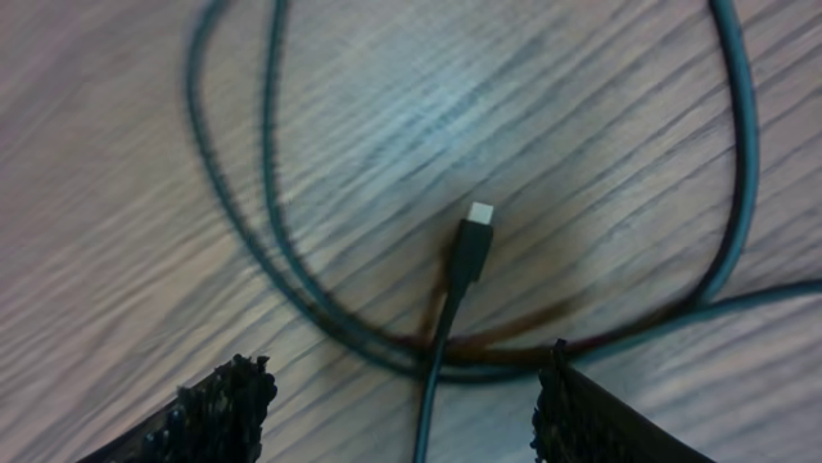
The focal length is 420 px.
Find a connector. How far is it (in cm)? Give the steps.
Pixel: (475, 232)
Endpoints: (457, 289), (484, 205)
Apparent size = √((484 - 457)² + (289 - 205)²) = 88 px
Actual size ≈ 3.2 cm
Depth = focal length × actual size / apparent size = 420 × 3.2 / 88 = 15.3 cm
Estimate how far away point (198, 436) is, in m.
0.07
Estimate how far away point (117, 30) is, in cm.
16.8
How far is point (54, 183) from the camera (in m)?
0.17
